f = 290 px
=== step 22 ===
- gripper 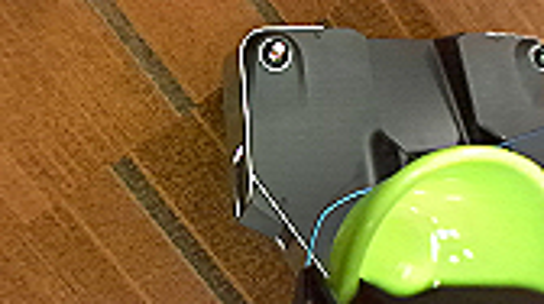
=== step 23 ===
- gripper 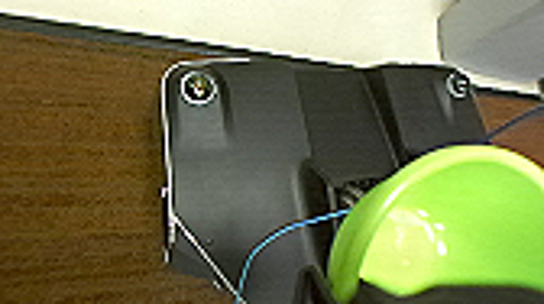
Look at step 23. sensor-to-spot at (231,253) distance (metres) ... 0.408
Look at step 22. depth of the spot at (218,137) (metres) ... 0.727
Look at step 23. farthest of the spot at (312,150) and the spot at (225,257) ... spot at (312,150)
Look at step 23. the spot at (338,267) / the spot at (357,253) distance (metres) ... 0.013
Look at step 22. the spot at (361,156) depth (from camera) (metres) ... 0.453
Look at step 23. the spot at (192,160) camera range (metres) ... 0.434
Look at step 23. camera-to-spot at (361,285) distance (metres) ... 0.129
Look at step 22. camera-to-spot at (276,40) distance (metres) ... 0.450
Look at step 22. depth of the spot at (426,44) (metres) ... 0.587
